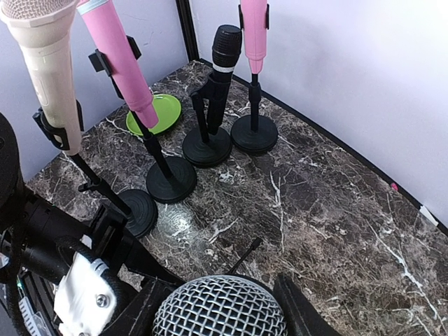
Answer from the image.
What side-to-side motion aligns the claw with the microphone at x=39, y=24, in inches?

3.7 in left, more or less.

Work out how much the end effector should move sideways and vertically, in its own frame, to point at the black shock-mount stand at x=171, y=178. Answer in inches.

You'd move 3.8 in left and 5.5 in down.

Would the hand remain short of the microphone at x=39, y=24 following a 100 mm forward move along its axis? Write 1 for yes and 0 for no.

0

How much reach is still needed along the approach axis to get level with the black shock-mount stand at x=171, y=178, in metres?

Approx. 0.367 m.

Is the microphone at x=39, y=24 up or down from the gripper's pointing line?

The gripper should go up.

